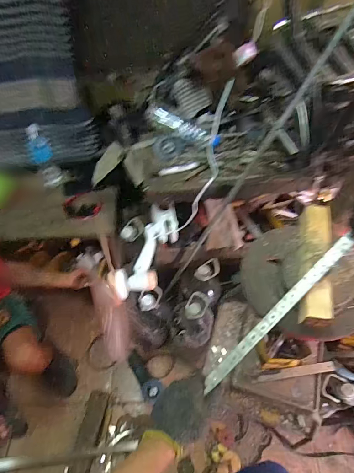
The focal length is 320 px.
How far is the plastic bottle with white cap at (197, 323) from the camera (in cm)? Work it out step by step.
Edge pixels: (196, 291), (194, 349)
True span ~ 22.1 cm
Span in pixels = sqrt((196 - 194)**2 + (349 - 291)**2) = 58 px
Distance = focal length * true span / span in pixels = 320 * 22.1 / 58 = 121.9 cm
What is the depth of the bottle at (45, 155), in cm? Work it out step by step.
Edge pixels: (28, 125), (57, 187)
True span ~ 26.8 cm
Span in pixels = sqrt((57 - 28)**2 + (187 - 125)**2) = 68 px
Distance = focal length * true span / span in pixels = 320 * 26.8 / 68 = 126.1 cm
